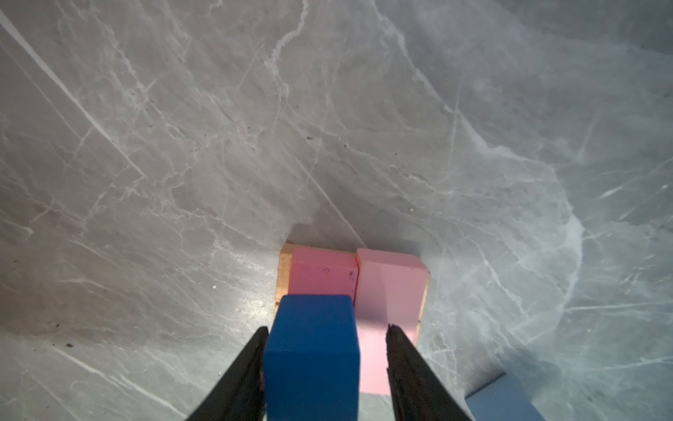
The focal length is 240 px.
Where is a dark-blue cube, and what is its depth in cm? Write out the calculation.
Location: (312, 353)
Endpoints: (263, 358), (359, 358)
Size in the image = 359 − 263 = 96 px
Physical size ≈ 3.0 cm
Depth = focal length × physical size ÷ size in the image = 240 × 3.0 ÷ 96 = 7.5 cm
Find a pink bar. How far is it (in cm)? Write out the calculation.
Location: (323, 271)
Endpoints: (290, 270), (357, 276)
Size in the image = √((357 − 290)² + (276 − 270)²) = 67 px
Physical size ≈ 2.9 cm
Depth = focal length × physical size ÷ size in the image = 240 × 2.9 ÷ 67 = 10.4 cm
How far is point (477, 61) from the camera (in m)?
0.113
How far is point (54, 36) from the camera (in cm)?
11.0
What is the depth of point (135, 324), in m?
0.136
